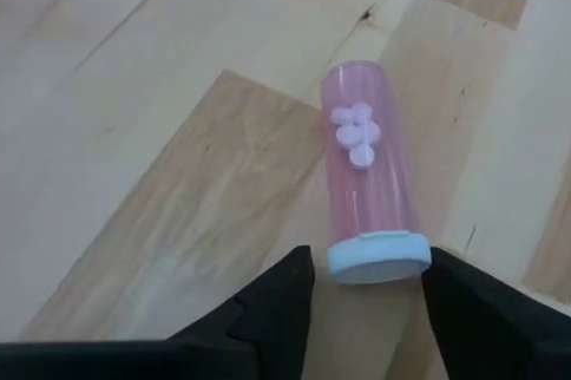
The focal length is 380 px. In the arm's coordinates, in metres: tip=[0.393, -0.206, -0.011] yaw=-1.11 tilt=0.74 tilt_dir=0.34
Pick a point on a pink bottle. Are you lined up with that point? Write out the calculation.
Pink bottle: at (365, 170)
Going straight down, the gripper lands at: (365, 266)
Error right in the image ≈ -0.002 m
Error up in the image ≈ 0.023 m
Image right, in the arm's axes = (cos(yaw), sin(yaw)) = (cos(-1.11), sin(-1.11)) = (0.445, -0.896)
Image up, in the arm's axes = (-sin(yaw), cos(yaw)) = (0.896, 0.445)
Move = error right × image right + error up × image up = -0.002 × (0.445, -0.896) + 0.023 × (0.896, 0.445) = (0.020, 0.012) m
Goal = tip + move = (0.393, -0.206) + (0.020, 0.012) = (0.413, -0.194) m
Distance to move = √(0.020² + 0.012²) = 0.023 m
Lined up (within 0.02 m)? 0.023 ≥ 0.02, so no
